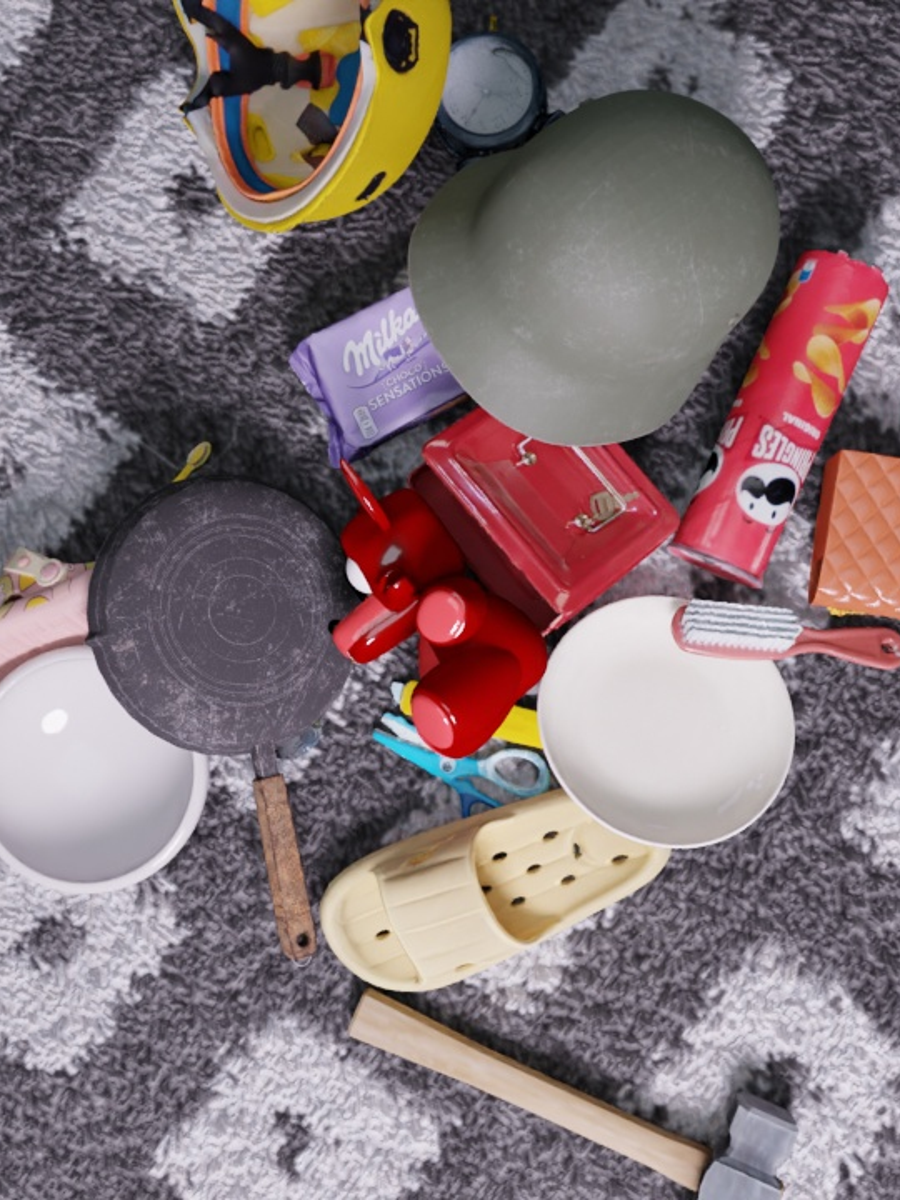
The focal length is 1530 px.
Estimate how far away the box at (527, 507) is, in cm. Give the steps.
Edge pixels: (469, 411), (613, 586)
Real span parallel to the image plane ≈ 16.0 cm
Span in pixels = sqrt((613 - 469)^2 + (586 - 411)^2) = 227 px
Distance from the camera = focal length * real span / span in pixels = 1530 * 16.0 / 227 = 107.8 cm
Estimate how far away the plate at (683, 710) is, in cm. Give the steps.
Edge pixels: (539, 722), (794, 722)
Real span parallel to the image plane ≈ 17.9 cm
Span in pixels = 794 - 539 = 255 px
Distance from the camera = focal length * real span / span in pixels = 1530 * 17.9 / 255 = 107.4 cm
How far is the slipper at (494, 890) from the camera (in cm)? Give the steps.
Edge pixels: (359, 978), (667, 848)
Real span parallel to the image plane ≈ 23.5 cm
Span in pixels = sqrt((667 - 359)^2 + (978 - 848)^2) = 334 px
Distance from the camera = focal length * real span / span in pixels = 1530 * 23.5 / 334 = 107.6 cm
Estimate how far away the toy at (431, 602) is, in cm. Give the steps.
Edge pixels: (343, 462), (533, 686)
Real span parallel to the image plane ≈ 20.0 cm
Span in pixels = sqrt((533 - 343)^2 + (686 - 462)^2) = 294 px
Distance from the camera = focal length * real span / span in pixels = 1530 * 20.0 / 294 = 104.1 cm
